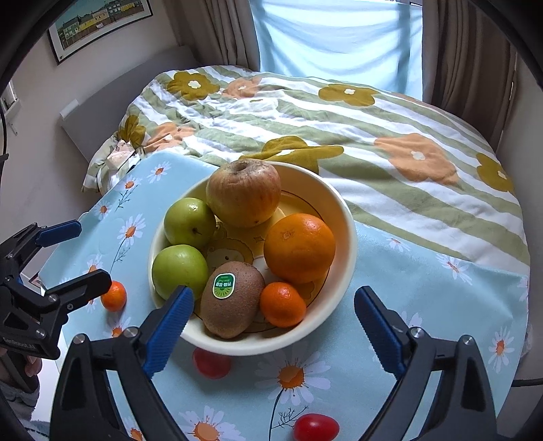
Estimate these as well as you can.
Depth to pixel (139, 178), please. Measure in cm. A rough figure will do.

34 centimetres

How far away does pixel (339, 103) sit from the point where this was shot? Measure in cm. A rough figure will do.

69 centimetres

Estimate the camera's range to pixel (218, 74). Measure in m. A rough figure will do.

1.04 metres

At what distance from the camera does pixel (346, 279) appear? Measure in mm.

145 millimetres

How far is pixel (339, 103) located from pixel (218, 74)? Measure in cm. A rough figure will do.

88 centimetres

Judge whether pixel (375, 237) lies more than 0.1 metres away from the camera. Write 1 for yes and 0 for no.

1

